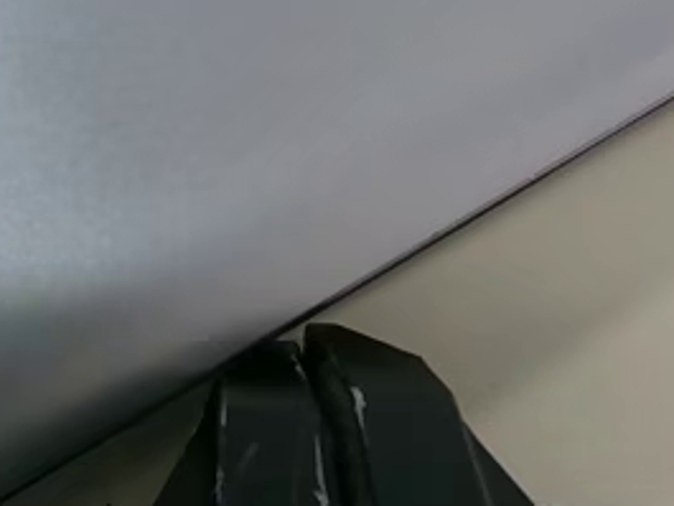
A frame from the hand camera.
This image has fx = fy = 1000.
[request] From this vantage point, how far off is the spot at pixel (443,430)?
[reply] 0.075 m.
[request] From this vantage point, how far off is the spot at pixel (642,72)?
[reply] 0.116 m.
[request] From this vantage point, how far off is the spot at pixel (283,237)?
[reply] 0.090 m.
[request] From this vantage point, how far off is the spot at pixel (90,110)?
[reply] 0.081 m.
[request] From this vantage point, how far off is the spot at pixel (19,44)?
[reply] 0.078 m.
[request] From this vantage point, how far off is the spot at pixel (92,158)?
[reply] 0.081 m.
[request] How far back from the lens is the spot at pixel (644,453)?
[reply] 0.116 m.
[request] Measure the spot at pixel (283,237) to the spot at pixel (443,430), straight line.
[reply] 0.025 m.
